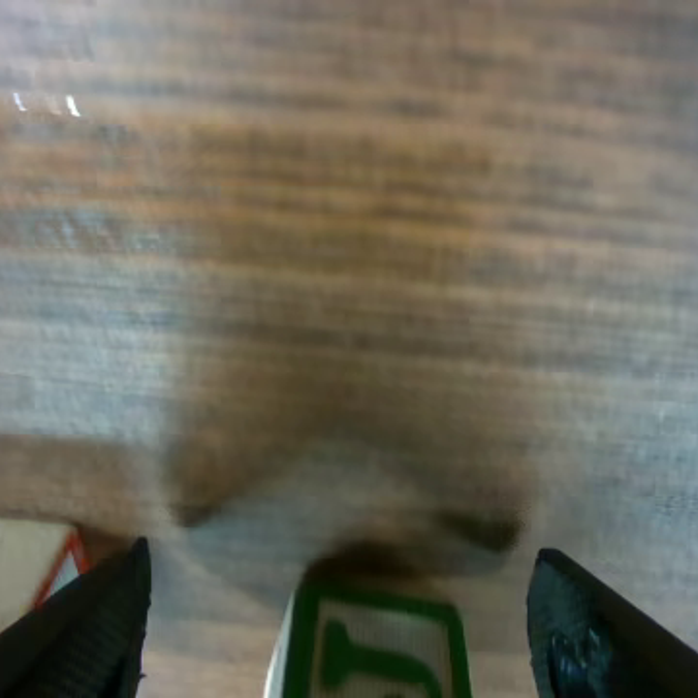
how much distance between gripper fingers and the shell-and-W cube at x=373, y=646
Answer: 0.5 inches.
